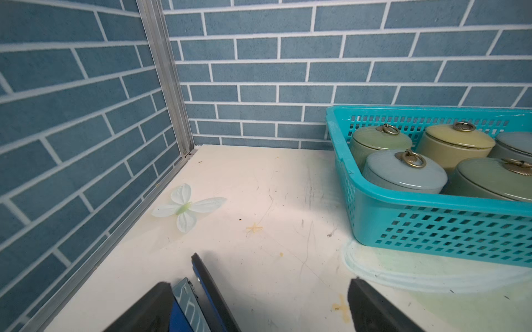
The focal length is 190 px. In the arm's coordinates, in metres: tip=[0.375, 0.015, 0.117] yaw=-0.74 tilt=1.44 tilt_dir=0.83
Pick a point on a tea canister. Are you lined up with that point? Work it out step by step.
Tea canister: at (398, 170)
Spot straight below the gripper: below the image
Offset right in the image ≈ 0.156 m
Offset up in the image ≈ 0.125 m
Image right, in the arm's axes = (cos(yaw), sin(yaw)) = (cos(-0.74), sin(-0.74)) = (0.738, -0.674)
Image up, in the arm's axes = (-sin(yaw), cos(yaw)) = (0.674, 0.738)
Move = offset right * image right + offset up * image up = 0.156 * (0.738, -0.674) + 0.125 * (0.674, 0.738) = (0.199, -0.013) m
Target = tip + move = (0.375, 0.015) + (0.199, -0.013) = (0.574, 0.002) m
Distance to move = sqrt(0.199^2 + (-0.013)^2) = 0.199 m
Lined up (within 0.02 m)? 0.199 >= 0.02, so no
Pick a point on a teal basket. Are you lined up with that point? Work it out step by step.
Teal basket: at (453, 226)
Spot straight below the gripper: below the image
Offset right in the image ≈ 0.189 m
Offset up in the image ≈ 0.072 m
Image right, in the arm's axes = (cos(yaw), sin(yaw)) = (cos(-0.74), sin(-0.74)) = (0.738, -0.674)
Image up, in the arm's axes = (-sin(yaw), cos(yaw)) = (0.674, 0.738)
Move = offset right * image right + offset up * image up = 0.189 * (0.738, -0.674) + 0.072 * (0.674, 0.738) = (0.188, -0.074) m
Target = tip + move = (0.375, 0.015) + (0.188, -0.074) = (0.563, -0.059) m
Distance to move = sqrt(0.188^2 + (-0.074)^2) = 0.202 m
Lined up (within 0.02 m)? 0.202 >= 0.02, so no
